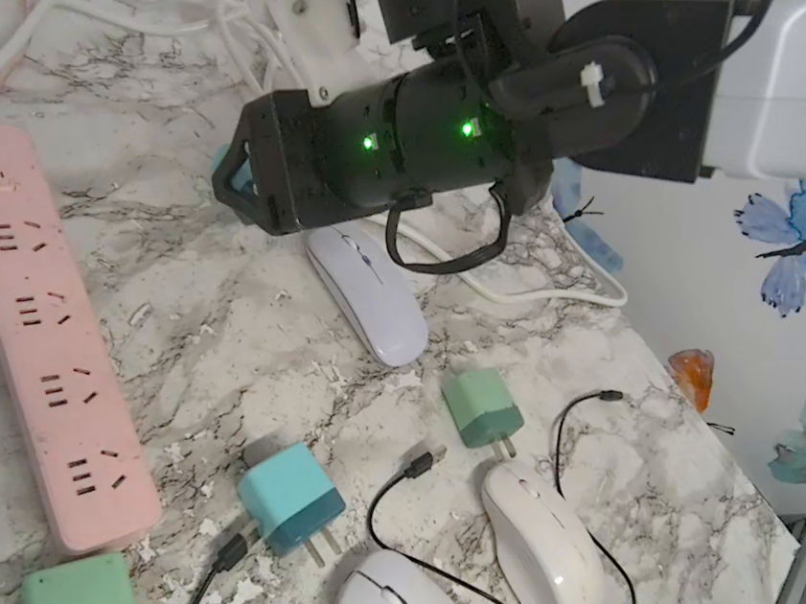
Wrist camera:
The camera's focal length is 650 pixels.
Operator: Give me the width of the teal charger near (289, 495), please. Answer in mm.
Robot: around 43 millimetres
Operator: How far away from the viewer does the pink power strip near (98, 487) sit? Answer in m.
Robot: around 0.29 metres
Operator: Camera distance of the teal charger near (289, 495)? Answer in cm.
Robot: around 34 centimetres
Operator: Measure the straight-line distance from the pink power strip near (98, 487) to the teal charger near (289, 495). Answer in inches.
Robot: around 4 inches
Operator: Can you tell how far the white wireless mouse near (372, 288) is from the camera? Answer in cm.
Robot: around 46 centimetres
